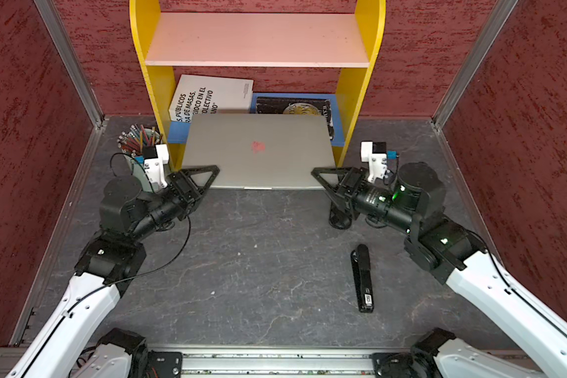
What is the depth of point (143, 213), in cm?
56.2
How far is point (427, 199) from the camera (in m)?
0.513
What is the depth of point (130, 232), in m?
0.548
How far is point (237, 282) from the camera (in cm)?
87.9
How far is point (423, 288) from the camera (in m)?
0.874
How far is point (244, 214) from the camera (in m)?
0.997
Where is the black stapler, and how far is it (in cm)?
(365, 300), 82.1 cm
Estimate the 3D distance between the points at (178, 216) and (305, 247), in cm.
42.8
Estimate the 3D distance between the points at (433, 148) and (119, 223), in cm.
102.6
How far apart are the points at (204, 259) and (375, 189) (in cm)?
49.3
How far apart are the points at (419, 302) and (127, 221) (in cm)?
71.1
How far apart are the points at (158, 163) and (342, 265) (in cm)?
54.2
